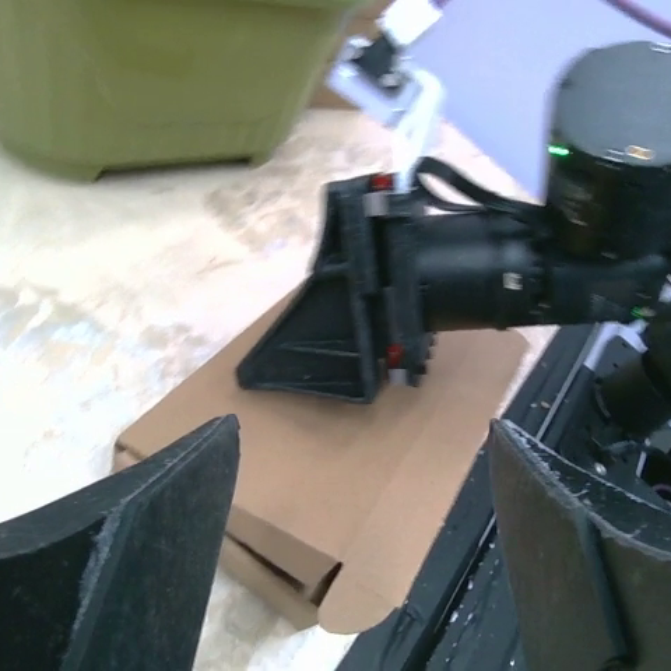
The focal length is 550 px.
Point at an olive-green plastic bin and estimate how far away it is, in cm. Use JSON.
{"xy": [90, 87], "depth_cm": 31.6}
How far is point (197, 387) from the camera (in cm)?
29.8
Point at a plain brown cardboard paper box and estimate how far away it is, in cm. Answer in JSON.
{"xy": [347, 488], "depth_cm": 26.2}
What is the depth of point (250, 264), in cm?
41.3
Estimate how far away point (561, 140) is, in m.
0.174
